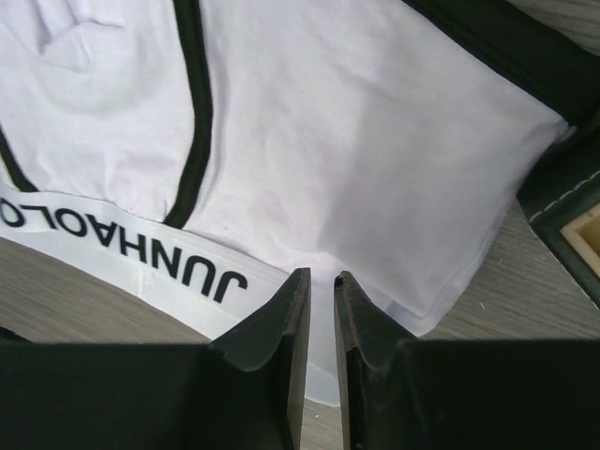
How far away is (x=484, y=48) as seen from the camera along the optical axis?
0.130 meters

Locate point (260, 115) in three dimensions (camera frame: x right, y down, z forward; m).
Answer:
(-0.016, -0.046, 0.174)

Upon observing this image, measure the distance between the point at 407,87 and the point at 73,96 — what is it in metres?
0.149

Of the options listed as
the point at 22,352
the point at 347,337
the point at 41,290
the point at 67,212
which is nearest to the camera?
the point at 22,352

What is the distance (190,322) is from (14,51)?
14.9cm

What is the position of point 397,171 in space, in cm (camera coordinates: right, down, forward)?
(3.9, -2.1, 16.0)

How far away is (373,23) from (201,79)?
7.4cm

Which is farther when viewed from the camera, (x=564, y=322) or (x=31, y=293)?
(x=31, y=293)

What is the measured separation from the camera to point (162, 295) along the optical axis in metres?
0.231

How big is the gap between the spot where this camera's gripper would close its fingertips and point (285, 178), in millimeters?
52

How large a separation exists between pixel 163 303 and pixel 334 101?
0.487 ft

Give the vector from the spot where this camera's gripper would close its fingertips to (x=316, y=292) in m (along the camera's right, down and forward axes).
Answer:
(0.001, 0.012, 0.046)

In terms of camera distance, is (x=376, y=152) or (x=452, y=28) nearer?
(x=452, y=28)

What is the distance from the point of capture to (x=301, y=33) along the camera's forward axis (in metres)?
0.155

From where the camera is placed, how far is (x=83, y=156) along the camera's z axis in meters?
0.216

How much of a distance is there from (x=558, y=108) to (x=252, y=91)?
0.114 m

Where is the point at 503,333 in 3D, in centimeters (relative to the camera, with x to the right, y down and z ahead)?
(8.8, 4.7, 16.7)

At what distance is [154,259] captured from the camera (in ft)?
0.726

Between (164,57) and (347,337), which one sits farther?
(164,57)

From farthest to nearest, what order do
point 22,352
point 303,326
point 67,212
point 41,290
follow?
point 41,290 → point 67,212 → point 303,326 → point 22,352

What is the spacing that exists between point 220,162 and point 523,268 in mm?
138

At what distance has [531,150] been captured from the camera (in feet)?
0.442

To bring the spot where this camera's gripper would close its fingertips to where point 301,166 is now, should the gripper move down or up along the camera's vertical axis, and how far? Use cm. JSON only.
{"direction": "up", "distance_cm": 4.5}

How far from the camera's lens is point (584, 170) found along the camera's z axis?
0.358ft

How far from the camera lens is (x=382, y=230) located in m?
0.170

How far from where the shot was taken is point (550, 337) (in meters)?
0.161

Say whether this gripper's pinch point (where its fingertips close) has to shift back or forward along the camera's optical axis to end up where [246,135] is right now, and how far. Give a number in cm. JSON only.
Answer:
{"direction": "forward", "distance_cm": 3.0}
